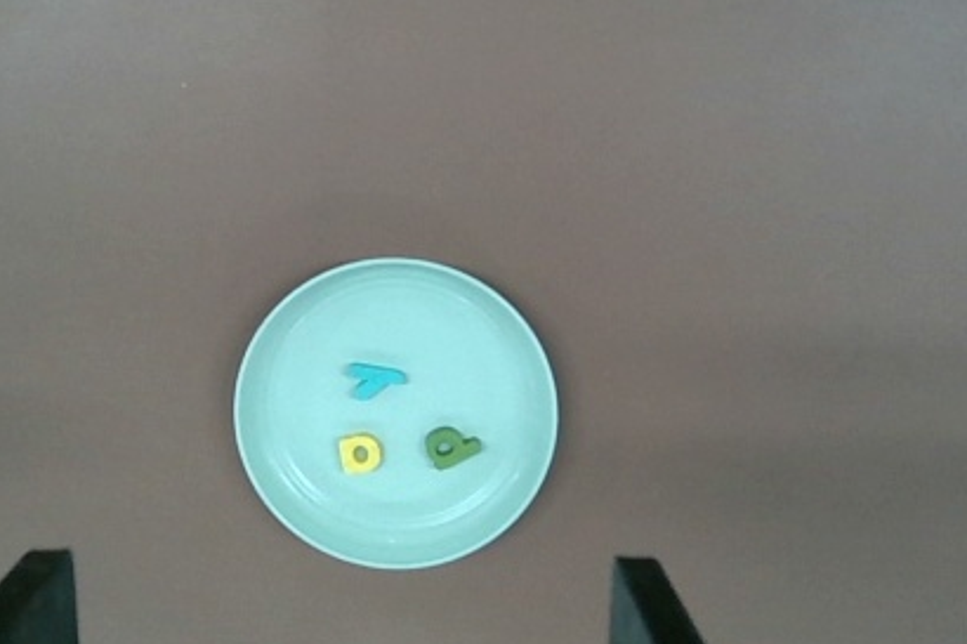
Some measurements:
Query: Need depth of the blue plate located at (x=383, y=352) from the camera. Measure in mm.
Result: 575 mm.
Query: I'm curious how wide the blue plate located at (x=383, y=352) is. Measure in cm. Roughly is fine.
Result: 20 cm.
